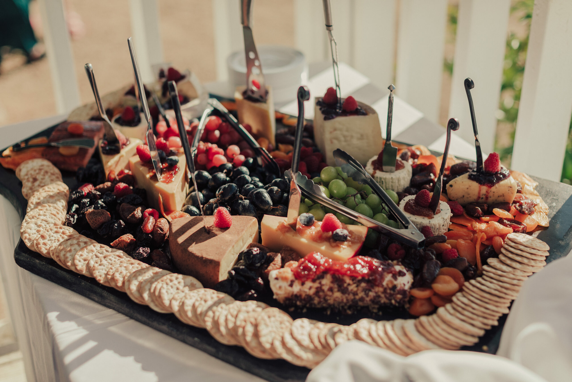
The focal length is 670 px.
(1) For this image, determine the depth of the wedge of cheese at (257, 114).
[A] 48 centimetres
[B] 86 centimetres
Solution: [B] 86 centimetres
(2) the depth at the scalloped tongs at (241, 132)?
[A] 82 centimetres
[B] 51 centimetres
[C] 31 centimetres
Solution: [A] 82 centimetres
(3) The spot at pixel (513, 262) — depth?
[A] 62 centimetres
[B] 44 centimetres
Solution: [A] 62 centimetres
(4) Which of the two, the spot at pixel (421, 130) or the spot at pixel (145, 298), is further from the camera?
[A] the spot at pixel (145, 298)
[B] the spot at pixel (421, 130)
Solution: [B] the spot at pixel (421, 130)
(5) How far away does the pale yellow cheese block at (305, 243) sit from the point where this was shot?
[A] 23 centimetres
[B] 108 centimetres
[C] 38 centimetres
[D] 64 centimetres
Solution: [D] 64 centimetres
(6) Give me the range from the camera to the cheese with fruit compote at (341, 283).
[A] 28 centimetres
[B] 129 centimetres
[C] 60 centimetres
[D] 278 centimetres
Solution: [C] 60 centimetres
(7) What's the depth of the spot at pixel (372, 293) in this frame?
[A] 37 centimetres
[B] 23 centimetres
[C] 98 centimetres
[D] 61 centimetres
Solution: [D] 61 centimetres
